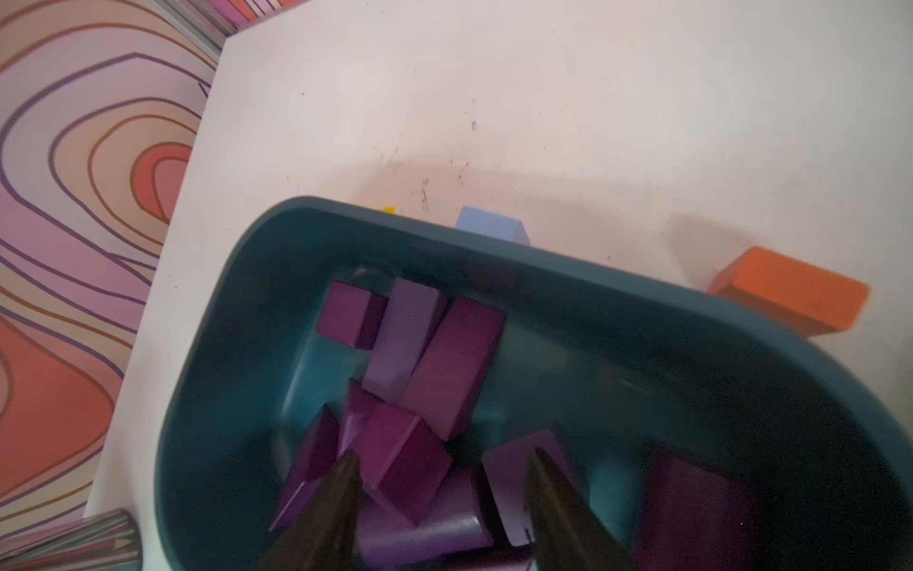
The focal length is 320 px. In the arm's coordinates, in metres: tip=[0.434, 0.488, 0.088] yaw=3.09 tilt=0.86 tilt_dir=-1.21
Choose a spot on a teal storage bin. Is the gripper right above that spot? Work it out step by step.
Teal storage bin: at (629, 358)
Going straight down, the gripper lands at: (484, 447)
Offset right in the image ≈ 0.058 m
Offset up in the image ≈ 0.034 m
Image right, in the arm's axes = (cos(yaw), sin(yaw)) = (cos(3.09), sin(3.09)) = (-0.999, 0.052)
Image up, in the arm's axes = (-sin(yaw), cos(yaw)) = (-0.052, -0.999)
Move = offset right × image right + offset up × image up = 0.058 × (-0.999, 0.052) + 0.034 × (-0.052, -0.999) = (-0.060, -0.031) m
Goal = tip + move = (0.434, 0.488) + (-0.060, -0.031) = (0.374, 0.457) m
Distance to move = √((-0.060)² + (-0.031)²) = 0.068 m
Lined up (within 0.02 m)? 0.068 ≥ 0.02, so no
